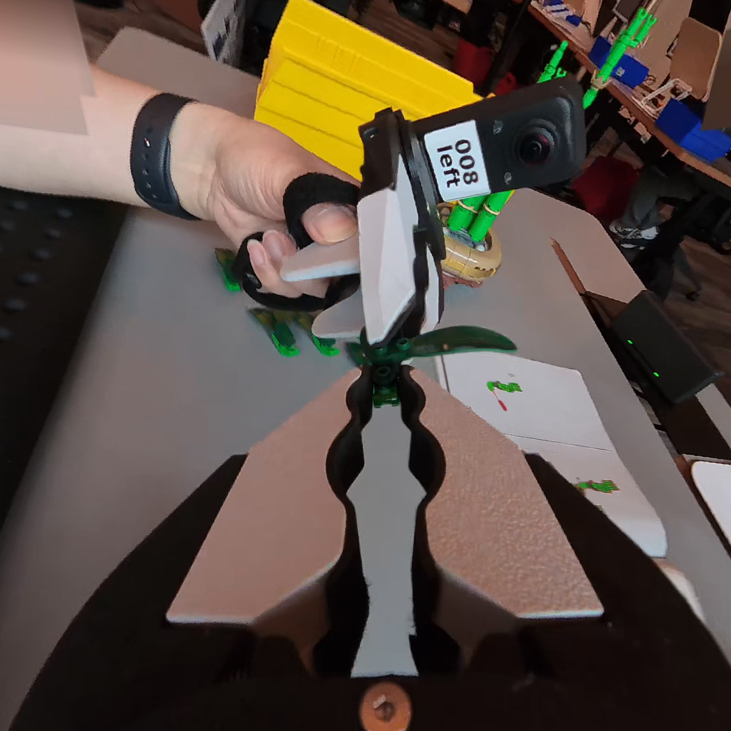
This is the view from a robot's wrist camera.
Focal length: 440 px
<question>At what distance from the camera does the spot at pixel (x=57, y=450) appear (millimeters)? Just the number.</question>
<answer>229</answer>
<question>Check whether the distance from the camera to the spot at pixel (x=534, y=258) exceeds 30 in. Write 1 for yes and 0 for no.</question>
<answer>0</answer>
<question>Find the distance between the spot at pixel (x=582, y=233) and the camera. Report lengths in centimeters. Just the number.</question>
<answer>73.4</answer>
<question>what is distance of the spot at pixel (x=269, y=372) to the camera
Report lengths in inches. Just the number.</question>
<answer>12.2</answer>
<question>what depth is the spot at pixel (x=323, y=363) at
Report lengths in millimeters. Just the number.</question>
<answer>334</answer>
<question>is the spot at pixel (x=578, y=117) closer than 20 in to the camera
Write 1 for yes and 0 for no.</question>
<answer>1</answer>
